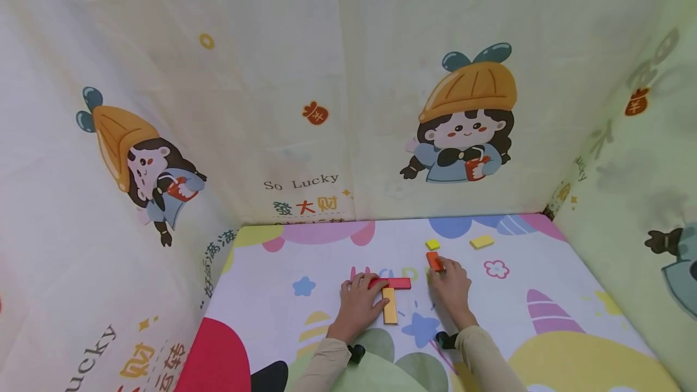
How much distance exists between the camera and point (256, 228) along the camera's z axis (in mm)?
850

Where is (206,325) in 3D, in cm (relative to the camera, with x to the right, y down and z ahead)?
(-35.3, 35.5, 62.0)

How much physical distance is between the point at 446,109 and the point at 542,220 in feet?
1.709

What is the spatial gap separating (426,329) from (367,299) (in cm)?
15.6

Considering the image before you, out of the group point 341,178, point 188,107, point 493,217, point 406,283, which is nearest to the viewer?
point 188,107

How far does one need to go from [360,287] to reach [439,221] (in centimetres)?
36.6

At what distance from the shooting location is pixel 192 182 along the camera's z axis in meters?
0.727

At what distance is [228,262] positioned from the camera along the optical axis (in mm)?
754

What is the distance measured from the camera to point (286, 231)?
828mm

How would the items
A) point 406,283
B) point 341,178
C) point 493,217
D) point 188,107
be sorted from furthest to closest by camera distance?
1. point 493,217
2. point 341,178
3. point 406,283
4. point 188,107

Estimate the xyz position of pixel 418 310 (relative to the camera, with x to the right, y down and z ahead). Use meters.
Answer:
(0.166, 0.308, 0.605)

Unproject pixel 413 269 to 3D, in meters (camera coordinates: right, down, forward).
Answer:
(0.173, 0.224, 0.684)

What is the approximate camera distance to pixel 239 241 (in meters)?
0.803

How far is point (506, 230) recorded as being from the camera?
0.756 meters

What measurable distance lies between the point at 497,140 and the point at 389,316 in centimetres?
55.0

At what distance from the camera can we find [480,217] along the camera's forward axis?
80.7 centimetres

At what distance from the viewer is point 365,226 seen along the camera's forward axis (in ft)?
2.652

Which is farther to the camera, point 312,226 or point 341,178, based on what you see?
point 312,226

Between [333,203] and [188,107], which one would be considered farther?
[333,203]

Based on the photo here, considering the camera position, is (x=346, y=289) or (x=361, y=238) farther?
(x=361, y=238)

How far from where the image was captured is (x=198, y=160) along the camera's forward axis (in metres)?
0.665

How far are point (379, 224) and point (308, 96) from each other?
0.474 metres

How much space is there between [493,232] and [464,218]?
94 millimetres
